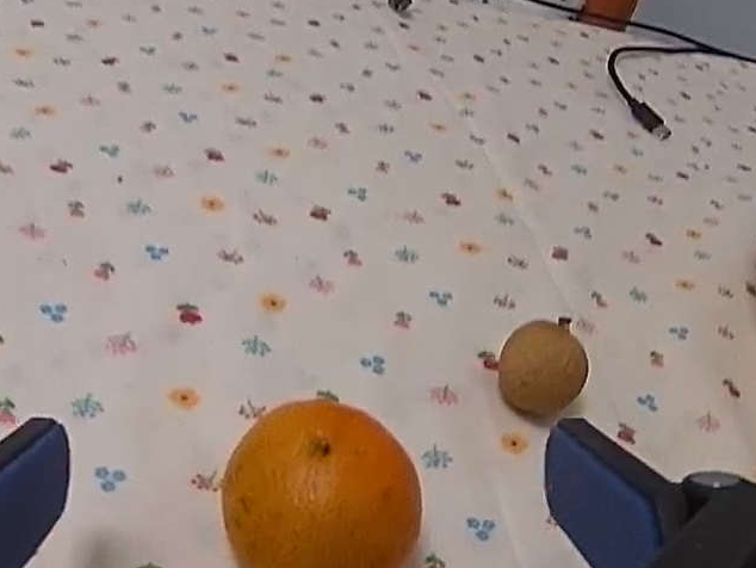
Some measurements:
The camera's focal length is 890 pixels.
> Someone named the side of the orange at (x=323, y=501) that the longan is on and got it right. Which side did they name, left or right?
A: left
B: right
B
> The arm must reach the longan, starting from the orange at (x=323, y=501); which direction across the image is that, left or right?
A: right
B: left
A
